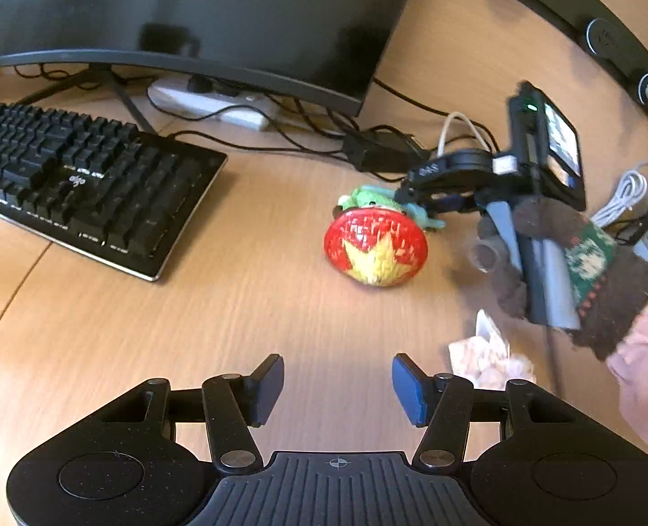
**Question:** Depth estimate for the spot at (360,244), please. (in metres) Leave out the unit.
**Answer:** 0.258

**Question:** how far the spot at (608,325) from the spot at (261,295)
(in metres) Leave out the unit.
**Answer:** 0.257

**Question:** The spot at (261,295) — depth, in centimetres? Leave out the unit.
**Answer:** 24.7

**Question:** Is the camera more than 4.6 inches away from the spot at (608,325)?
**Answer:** Yes

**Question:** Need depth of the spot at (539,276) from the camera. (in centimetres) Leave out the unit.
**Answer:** 20.3

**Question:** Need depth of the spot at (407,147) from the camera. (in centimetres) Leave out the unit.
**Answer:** 41.1

